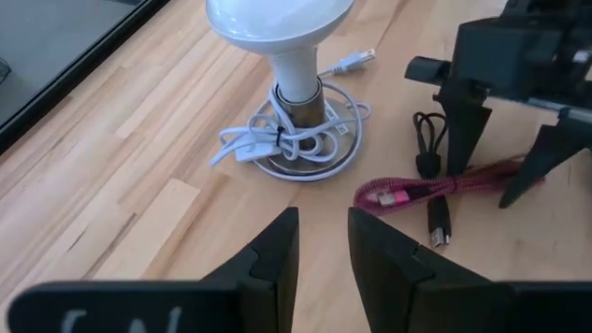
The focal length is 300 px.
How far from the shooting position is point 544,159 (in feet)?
0.68

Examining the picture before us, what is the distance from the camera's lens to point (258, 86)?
1.274 ft

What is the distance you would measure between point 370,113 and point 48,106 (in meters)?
0.45

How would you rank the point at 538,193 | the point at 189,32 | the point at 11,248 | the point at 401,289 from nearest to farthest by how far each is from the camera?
the point at 401,289 < the point at 538,193 < the point at 11,248 < the point at 189,32

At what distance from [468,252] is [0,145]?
0.56m

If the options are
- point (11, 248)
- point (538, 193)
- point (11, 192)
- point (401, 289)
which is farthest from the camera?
point (11, 192)

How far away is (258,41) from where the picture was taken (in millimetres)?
170

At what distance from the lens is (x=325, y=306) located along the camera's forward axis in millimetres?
240

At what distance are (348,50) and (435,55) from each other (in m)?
0.11

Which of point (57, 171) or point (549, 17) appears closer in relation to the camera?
point (549, 17)

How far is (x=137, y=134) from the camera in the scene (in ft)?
1.23

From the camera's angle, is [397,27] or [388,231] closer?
[388,231]

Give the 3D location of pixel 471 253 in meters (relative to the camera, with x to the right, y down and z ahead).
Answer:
(0.143, 0.071, 0.242)

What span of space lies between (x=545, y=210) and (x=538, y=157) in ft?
0.24

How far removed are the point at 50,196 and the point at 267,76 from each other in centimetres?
29.2

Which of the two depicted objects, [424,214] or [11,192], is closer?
[424,214]

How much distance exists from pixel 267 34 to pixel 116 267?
0.845 ft

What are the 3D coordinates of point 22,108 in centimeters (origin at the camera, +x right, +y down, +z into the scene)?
(-37.8, -7.9, 41.8)

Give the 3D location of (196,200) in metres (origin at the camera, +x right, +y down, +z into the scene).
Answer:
(-0.102, 0.035, 0.311)

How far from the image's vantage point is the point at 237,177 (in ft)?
1.04

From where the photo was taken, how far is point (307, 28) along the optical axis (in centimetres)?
16.4

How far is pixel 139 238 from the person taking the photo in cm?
29.8

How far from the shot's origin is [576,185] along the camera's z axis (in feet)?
0.85
